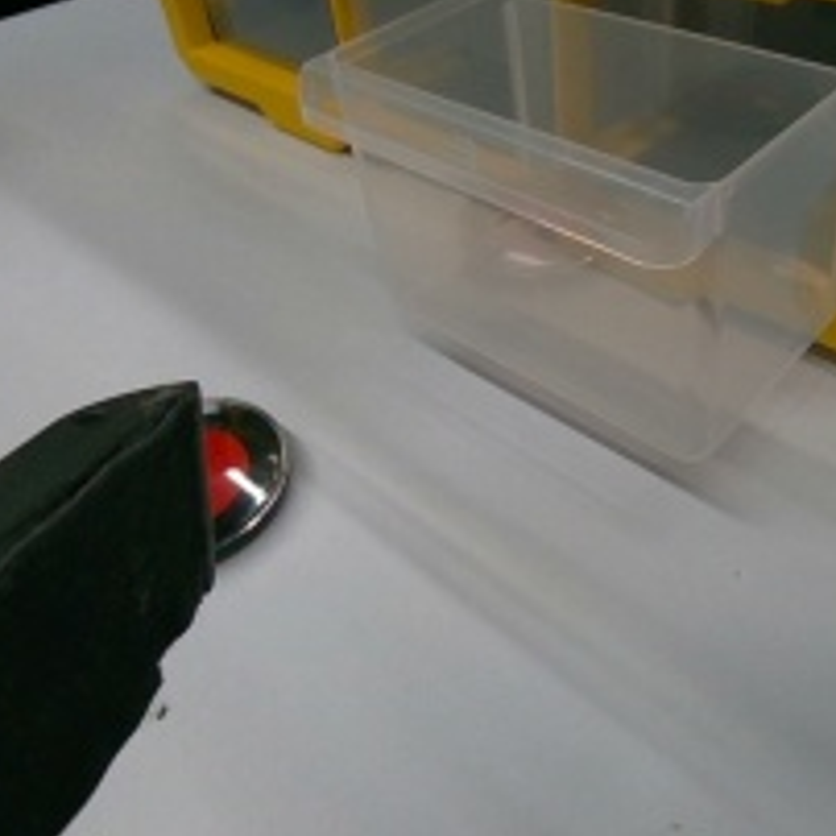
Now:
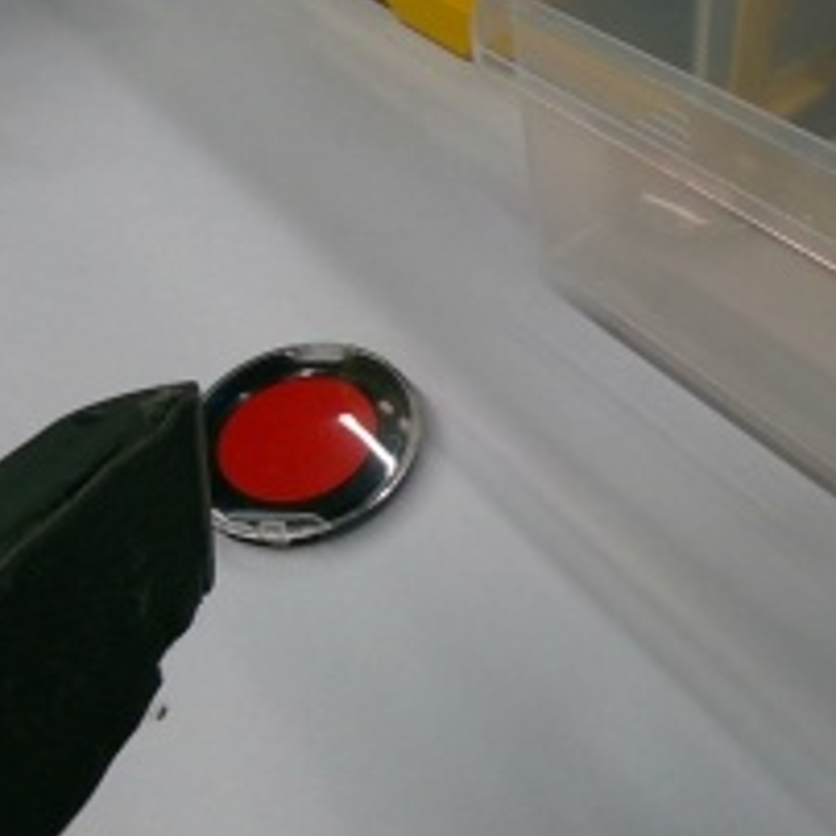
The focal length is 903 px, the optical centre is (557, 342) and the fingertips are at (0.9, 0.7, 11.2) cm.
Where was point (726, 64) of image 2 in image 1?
[549, 125]
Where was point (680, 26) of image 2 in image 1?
[501, 91]
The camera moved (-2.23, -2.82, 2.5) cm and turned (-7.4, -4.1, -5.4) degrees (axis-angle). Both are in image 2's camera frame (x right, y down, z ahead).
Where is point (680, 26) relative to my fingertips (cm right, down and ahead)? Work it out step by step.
Match in image 1: (501, 91)
Lens distortion: small
Corrected for the turn = (501, 91) rotated by (7.4, 4.1, 5.4) degrees = (595, -41)
Disparity in x = 595 - 680 = -85 px
Pixels from centre = 595 - 557 = 38 px
Depth = (focal length × move right - pixels from centre × move ahead) / disparity = (903 × (-2.23) - 38 × 2.5) / (-85) = (-2013.69 - 95) / (-85) = -2108.69 / (-85) = 24.8 cm
Right of the camera = (x - centre x) × depth / focal length = (680 - 557) × 24.8 / 903 = 3.4 cm
Down from the camera = (y - centre y) × depth / focal length = (26 - 342) × 24.8 / 903 = -8.7 cm
From the fingertips = (right, down, depth) - fingertips = (3.4, -8.7, 24.8) - (0.9, 0.7, 11.2) = (2.5, -9.4, 13.6) cm
Would closing now pinch that exact spot? no
